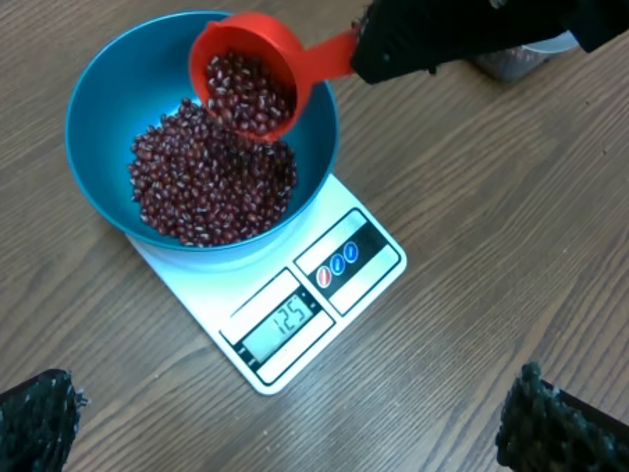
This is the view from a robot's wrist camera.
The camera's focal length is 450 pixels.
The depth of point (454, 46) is 17.7 centimetres.
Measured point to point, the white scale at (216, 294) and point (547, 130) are 33.7 centimetres apart.
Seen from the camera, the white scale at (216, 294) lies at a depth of 32.1 centimetres.
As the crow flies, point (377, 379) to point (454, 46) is 24.2 centimetres.
